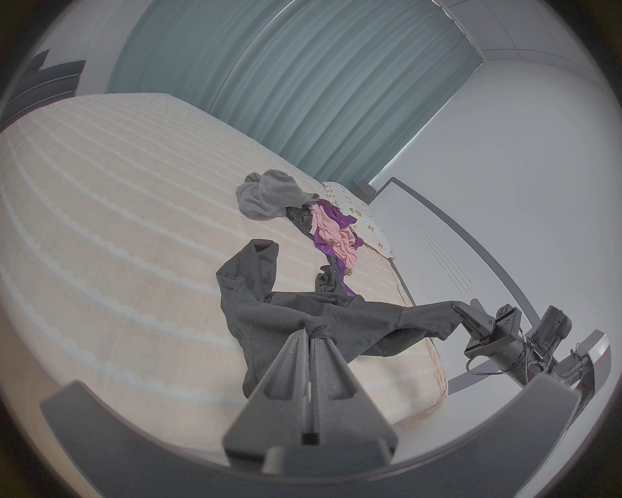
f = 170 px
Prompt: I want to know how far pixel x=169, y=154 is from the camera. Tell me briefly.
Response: About 14.6 inches from the camera.

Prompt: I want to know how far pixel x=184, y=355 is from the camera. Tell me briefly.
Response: About 6.3 inches from the camera.

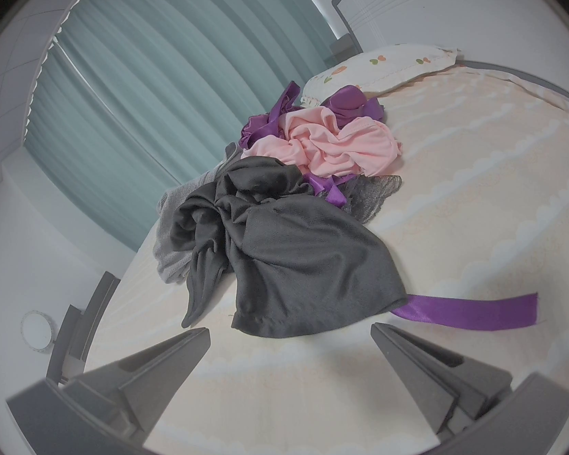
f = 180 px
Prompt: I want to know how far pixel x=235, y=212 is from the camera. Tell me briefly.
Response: About 8.5 inches from the camera.

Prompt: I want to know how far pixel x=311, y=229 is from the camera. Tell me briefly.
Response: About 6.3 inches from the camera.

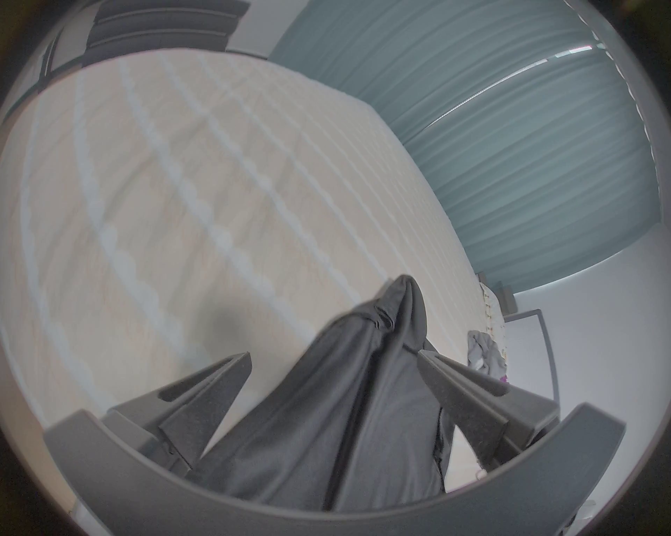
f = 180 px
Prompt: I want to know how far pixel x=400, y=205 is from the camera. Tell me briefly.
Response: About 17.4 inches from the camera.

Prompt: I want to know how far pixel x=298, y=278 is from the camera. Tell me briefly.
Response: About 6.9 inches from the camera.

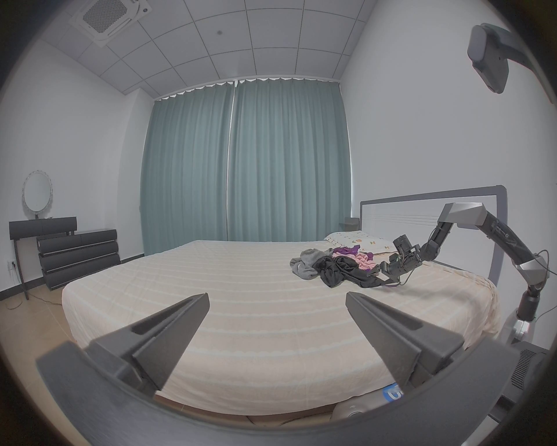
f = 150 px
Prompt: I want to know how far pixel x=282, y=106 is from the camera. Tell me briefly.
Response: About 74.0 inches from the camera.

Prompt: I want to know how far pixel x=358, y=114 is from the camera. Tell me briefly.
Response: About 59.6 inches from the camera.

